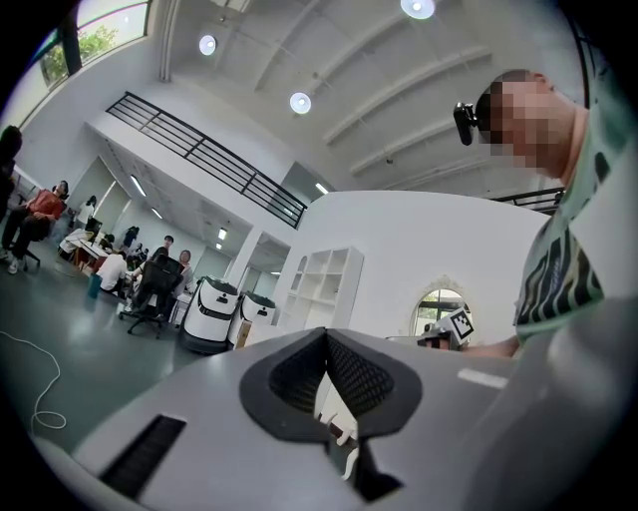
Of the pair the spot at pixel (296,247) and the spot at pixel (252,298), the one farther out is the spot at pixel (296,247).
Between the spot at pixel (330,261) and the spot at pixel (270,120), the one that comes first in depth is the spot at pixel (330,261).
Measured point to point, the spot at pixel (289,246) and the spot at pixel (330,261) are 2.03 metres apart.
